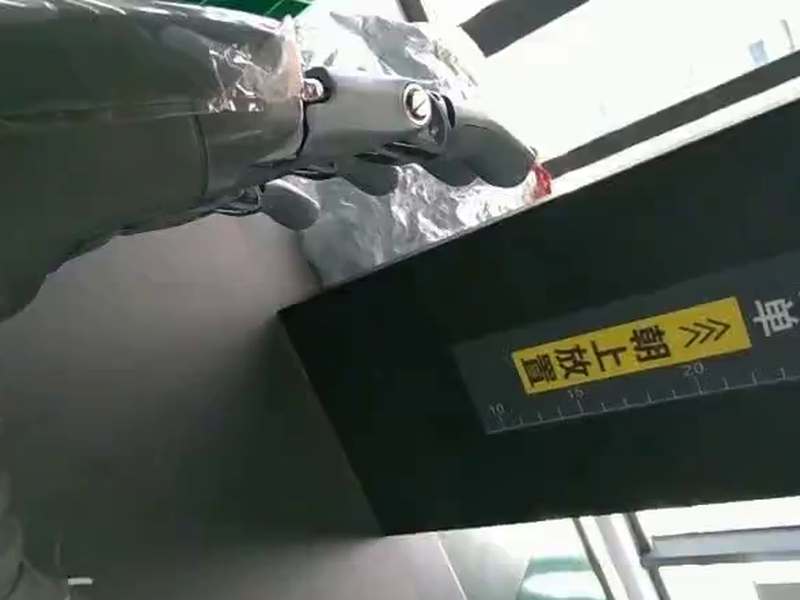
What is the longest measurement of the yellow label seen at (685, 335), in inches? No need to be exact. I'd say 3 inches.
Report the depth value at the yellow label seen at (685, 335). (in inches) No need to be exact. I'd estimate 8 inches.
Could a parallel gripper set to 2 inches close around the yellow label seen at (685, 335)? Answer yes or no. yes
